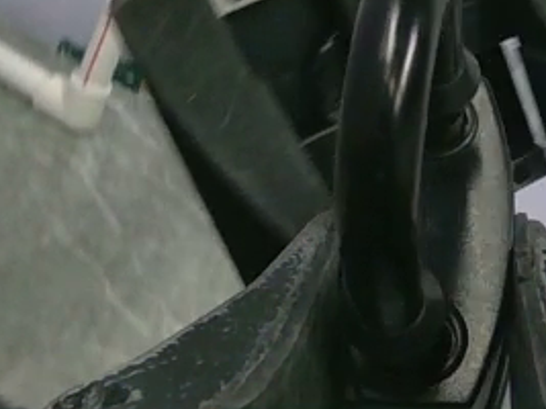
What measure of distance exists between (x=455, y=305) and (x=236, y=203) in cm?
8.9

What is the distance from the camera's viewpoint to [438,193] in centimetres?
12.8

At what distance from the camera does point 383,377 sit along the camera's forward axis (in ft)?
0.388

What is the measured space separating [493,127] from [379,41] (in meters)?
0.042

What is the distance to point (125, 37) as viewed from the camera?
0.643 ft

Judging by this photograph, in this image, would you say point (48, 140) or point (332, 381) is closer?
point (332, 381)

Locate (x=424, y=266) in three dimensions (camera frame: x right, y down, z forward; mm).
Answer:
(19, 8, 113)

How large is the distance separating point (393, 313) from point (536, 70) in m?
0.116

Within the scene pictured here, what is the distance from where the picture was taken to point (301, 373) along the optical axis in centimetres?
9.3

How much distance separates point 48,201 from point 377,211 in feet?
2.066

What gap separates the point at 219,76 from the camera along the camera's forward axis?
0.640 feet

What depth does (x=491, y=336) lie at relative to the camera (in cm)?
11.8

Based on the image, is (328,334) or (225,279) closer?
(328,334)

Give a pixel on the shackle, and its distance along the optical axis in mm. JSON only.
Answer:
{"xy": [395, 105], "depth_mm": 100}

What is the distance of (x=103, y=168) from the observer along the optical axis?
76.7cm

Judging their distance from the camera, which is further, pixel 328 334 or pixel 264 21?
pixel 264 21

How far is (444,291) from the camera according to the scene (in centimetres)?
11.8

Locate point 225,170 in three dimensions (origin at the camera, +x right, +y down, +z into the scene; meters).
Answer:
(-0.009, -0.007, 0.191)
